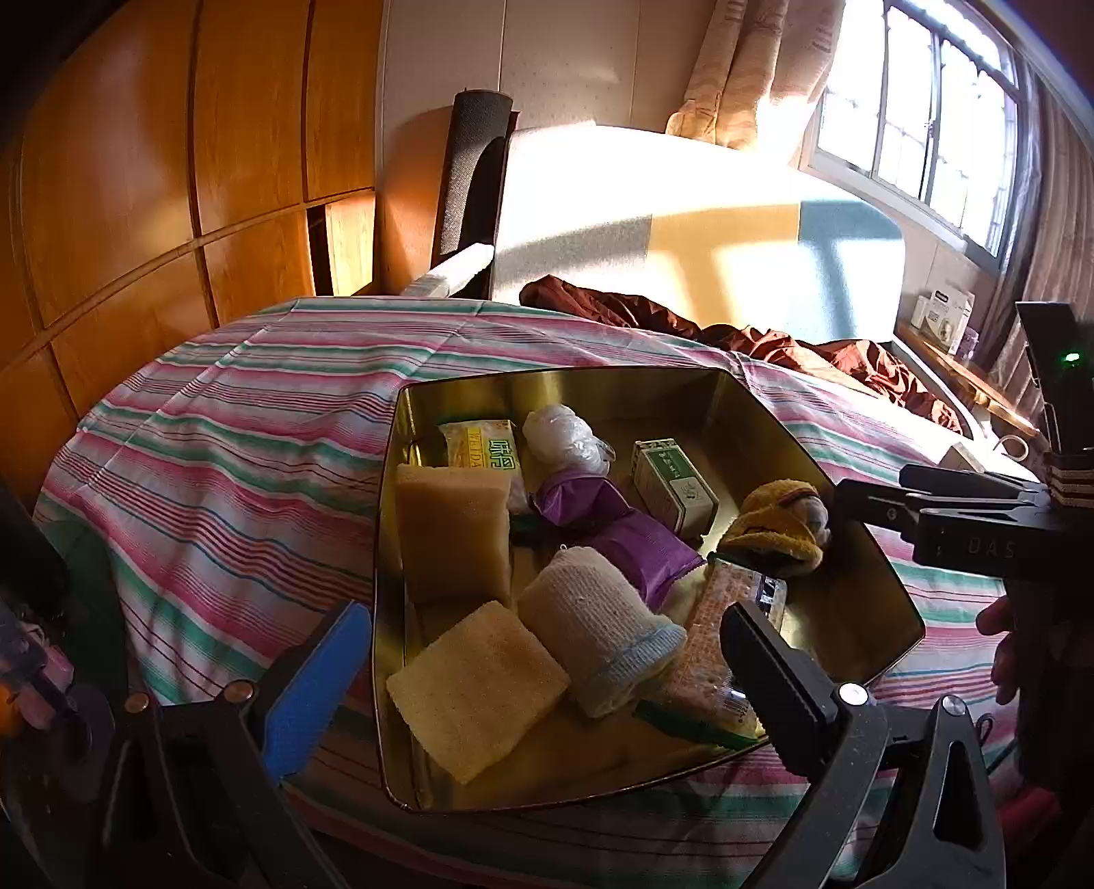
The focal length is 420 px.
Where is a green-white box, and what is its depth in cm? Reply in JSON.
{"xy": [674, 485], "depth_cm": 25.9}
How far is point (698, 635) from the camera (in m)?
0.187
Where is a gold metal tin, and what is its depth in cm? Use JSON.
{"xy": [547, 376], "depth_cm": 32.0}
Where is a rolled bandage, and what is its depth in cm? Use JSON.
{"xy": [602, 637], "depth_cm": 16.4}
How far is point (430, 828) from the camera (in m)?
0.133
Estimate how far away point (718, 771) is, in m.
0.154
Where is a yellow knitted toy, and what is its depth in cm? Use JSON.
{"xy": [779, 527], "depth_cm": 22.5}
